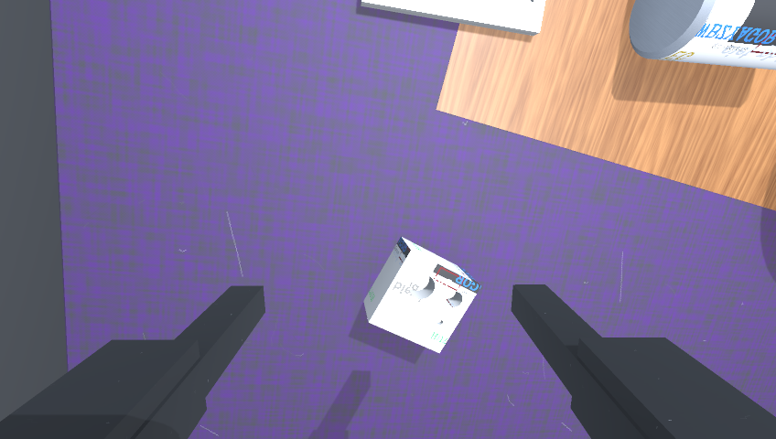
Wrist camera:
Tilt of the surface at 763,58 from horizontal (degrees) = 68
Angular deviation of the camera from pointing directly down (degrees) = 17
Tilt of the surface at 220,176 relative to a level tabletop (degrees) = 0
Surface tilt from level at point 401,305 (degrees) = 0
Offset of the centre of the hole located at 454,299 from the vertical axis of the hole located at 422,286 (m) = 0.028
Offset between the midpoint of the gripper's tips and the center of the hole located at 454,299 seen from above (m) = 0.088
